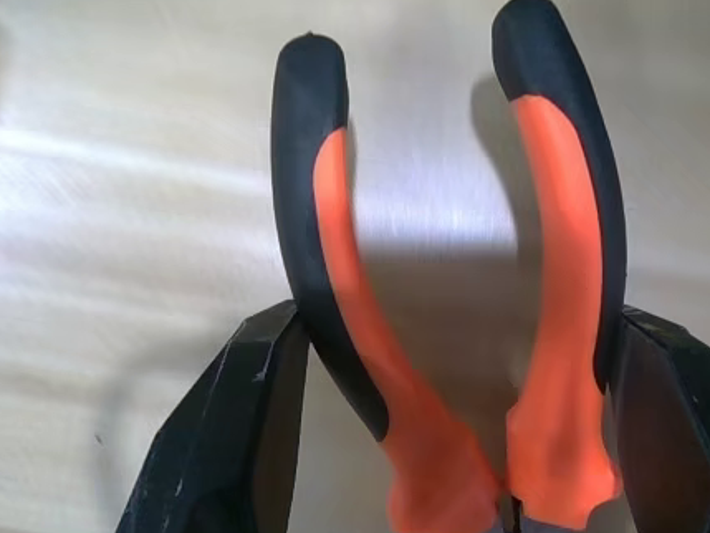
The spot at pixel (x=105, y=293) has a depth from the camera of 140 mm.
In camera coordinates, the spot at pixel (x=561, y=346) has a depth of 110 mm.
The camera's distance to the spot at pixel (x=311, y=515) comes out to 136 mm.
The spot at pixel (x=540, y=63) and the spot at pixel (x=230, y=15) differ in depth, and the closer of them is the spot at pixel (x=540, y=63).
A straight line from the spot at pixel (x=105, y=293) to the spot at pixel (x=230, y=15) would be 64 mm long.
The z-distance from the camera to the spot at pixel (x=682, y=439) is 85 mm.
